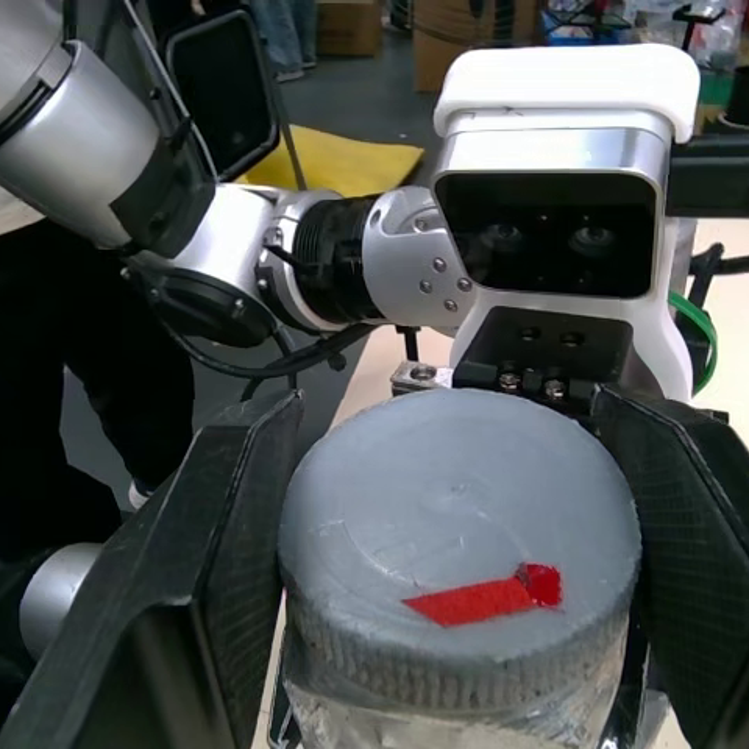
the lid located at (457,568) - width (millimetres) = 44
